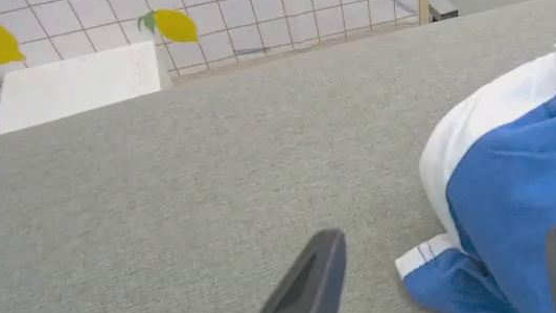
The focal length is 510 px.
How far off is the surface at x=435, y=173 from whoever took this picture?
A) 19.7 cm
B) 34.1 cm
A
i need the depth for the surface at x=114, y=168
A) 34.6 cm
B) 77.0 cm
C) 51.6 cm
A
Seen from the camera, which is farther off, the surface at x=490, y=90 or the surface at x=424, y=130?
A) the surface at x=424, y=130
B) the surface at x=490, y=90
A
how far away is the surface at x=371, y=150 from the camera in this shot
A) 65.8 cm
B) 31.0 cm
B
What's the depth of the surface at x=250, y=2 in this frame?
A) 355.0 cm
B) 86.5 cm
C) 175.2 cm
B
